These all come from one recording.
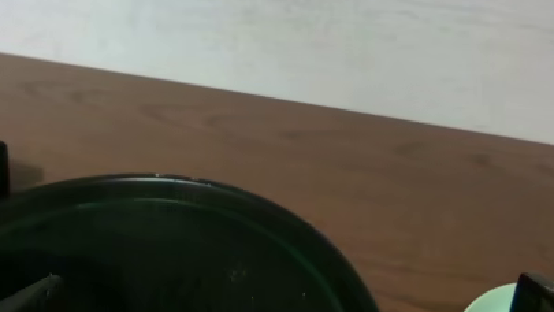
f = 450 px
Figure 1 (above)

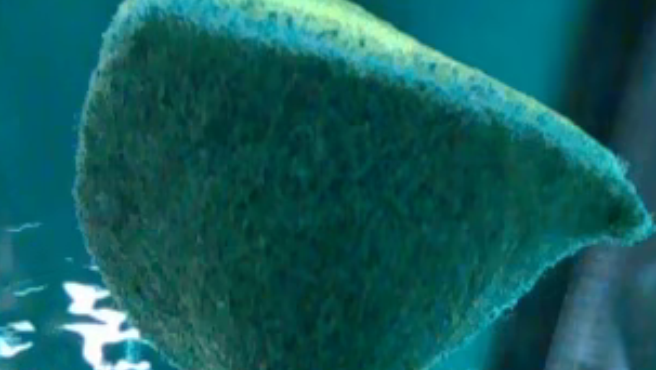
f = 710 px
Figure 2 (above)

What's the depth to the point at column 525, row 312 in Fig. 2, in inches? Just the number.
8.8
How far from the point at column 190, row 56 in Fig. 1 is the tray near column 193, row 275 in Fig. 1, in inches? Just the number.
16.1
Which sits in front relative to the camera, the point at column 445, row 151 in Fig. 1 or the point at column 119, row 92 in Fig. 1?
point at column 445, row 151 in Fig. 1
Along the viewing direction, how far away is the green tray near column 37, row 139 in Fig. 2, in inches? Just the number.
8.2
